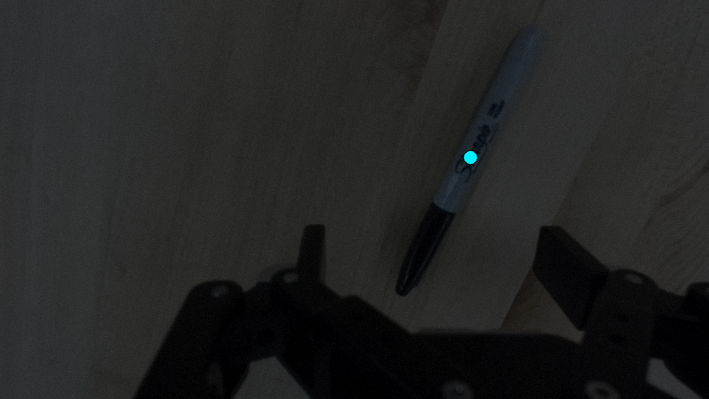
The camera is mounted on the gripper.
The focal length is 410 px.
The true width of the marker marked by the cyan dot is 1.2cm.
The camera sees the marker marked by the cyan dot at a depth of 18.2cm.
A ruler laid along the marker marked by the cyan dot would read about 13.7cm.
